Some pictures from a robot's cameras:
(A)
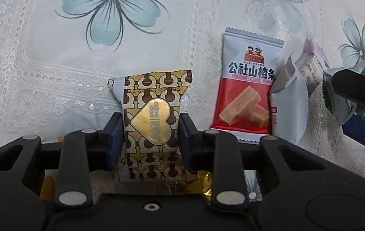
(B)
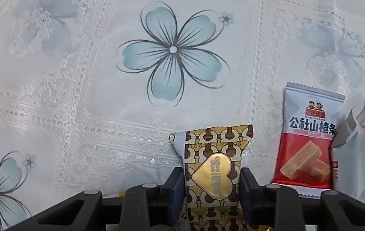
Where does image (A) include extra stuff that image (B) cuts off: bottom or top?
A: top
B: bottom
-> B
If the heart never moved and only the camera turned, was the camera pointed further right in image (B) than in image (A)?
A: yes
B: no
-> B
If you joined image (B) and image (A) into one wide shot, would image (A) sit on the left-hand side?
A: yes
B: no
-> B
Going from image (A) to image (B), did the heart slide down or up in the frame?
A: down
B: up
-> A
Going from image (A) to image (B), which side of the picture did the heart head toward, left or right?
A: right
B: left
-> A
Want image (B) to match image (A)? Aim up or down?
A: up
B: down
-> B
